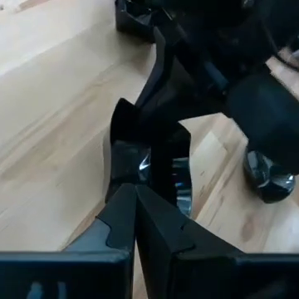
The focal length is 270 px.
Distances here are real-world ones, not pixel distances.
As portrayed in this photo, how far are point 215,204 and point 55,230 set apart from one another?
180 mm

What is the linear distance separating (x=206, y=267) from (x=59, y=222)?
17.9 centimetres

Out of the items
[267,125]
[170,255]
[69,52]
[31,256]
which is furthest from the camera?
[69,52]

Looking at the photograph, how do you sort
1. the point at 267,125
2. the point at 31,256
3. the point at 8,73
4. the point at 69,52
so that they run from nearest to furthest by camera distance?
the point at 31,256, the point at 267,125, the point at 8,73, the point at 69,52

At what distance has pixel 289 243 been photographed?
14.18 inches

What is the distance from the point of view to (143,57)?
1.035 ft

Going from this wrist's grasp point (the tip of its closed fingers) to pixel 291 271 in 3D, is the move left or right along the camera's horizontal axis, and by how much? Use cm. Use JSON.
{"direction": "right", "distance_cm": 2.4}

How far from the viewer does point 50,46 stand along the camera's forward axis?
0.248 m

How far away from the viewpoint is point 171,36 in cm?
19.1

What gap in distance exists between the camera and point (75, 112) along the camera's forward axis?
0.791ft

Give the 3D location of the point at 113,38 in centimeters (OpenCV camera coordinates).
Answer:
(-4.1, -12.4, 29.8)

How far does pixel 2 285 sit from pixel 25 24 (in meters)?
0.265

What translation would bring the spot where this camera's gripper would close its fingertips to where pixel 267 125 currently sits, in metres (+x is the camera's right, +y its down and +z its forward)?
(0.058, -0.031, 0.021)

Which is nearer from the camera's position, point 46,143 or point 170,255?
point 170,255

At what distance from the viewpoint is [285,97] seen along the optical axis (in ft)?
0.441

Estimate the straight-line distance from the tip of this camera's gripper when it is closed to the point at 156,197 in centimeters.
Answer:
1.9

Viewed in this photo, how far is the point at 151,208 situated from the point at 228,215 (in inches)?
9.93

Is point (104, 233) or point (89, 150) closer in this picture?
point (104, 233)

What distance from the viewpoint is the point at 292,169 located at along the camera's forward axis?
0.158 metres

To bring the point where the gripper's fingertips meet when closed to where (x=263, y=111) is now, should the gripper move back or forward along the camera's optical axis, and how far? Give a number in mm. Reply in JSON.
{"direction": "forward", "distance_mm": 24}

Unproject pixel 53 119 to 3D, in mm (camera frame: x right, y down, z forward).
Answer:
(-84, -27, 227)

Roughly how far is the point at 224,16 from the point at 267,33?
1.04 inches

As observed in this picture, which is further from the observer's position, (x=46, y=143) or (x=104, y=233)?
(x=46, y=143)

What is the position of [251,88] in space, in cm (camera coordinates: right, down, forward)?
(5.0, -3.0, 14.2)

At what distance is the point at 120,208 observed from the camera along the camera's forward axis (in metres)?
0.080

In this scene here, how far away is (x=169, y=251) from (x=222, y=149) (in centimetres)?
29.4

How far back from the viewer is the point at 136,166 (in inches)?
7.70
